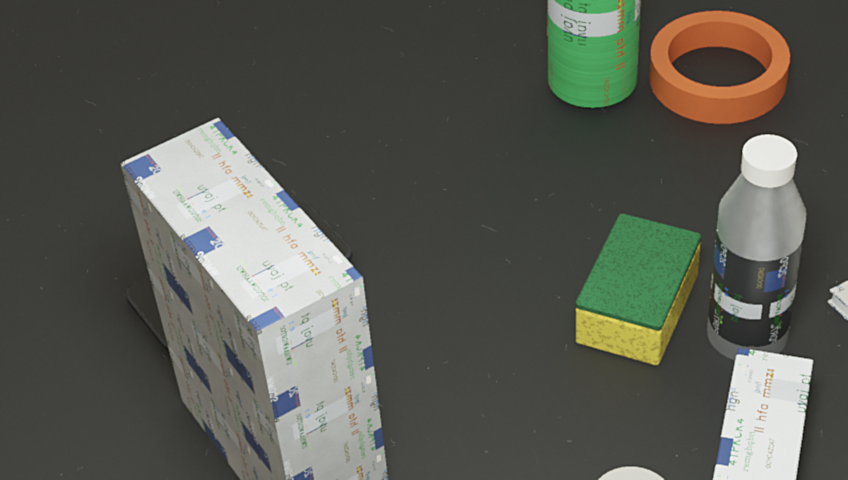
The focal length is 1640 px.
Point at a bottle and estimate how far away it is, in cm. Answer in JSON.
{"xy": [757, 252], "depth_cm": 96.0}
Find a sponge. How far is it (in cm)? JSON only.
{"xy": [637, 288], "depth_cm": 102.7}
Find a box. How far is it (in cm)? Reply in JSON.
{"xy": [257, 313], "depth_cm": 80.5}
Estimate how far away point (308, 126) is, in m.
1.212
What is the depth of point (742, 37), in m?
1.234
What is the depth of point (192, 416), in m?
1.027
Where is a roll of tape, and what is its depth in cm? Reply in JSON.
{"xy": [719, 98], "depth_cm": 117.1}
